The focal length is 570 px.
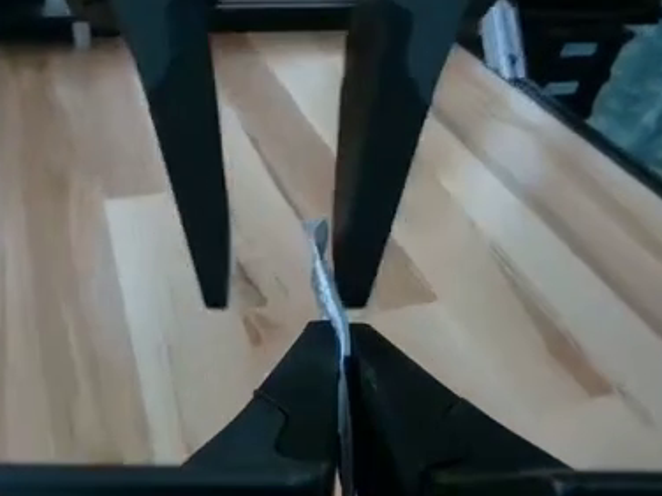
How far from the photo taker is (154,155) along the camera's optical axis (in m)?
0.311

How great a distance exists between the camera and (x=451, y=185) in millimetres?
332

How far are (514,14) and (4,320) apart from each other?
43.5 cm

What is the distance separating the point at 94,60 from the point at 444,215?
26.4 cm

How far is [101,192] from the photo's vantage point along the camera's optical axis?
27.9 cm

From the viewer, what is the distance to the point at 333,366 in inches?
3.38

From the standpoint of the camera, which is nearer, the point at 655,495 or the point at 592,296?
the point at 655,495

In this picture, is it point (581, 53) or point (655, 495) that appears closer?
point (655, 495)

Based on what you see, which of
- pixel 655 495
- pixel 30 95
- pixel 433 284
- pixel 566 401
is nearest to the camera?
pixel 655 495

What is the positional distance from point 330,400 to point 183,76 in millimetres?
60

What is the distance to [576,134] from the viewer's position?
40.9cm

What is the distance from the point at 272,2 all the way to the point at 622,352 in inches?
14.75

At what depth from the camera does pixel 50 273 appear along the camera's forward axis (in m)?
0.233

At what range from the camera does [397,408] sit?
0.072 metres

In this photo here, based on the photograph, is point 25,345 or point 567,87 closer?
point 25,345

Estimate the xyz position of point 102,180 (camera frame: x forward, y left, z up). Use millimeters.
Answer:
(287, 117, 35)

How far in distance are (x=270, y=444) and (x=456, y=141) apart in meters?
0.336

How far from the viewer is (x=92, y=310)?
222 millimetres

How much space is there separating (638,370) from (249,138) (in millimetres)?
233

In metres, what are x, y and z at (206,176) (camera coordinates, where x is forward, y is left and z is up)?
(0.106, 0.023, 0.013)

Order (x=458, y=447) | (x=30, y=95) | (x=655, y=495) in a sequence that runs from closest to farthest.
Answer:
1. (x=655, y=495)
2. (x=458, y=447)
3. (x=30, y=95)

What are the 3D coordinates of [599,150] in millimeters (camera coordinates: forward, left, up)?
(396, -180, 66)

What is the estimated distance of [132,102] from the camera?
0.351 m
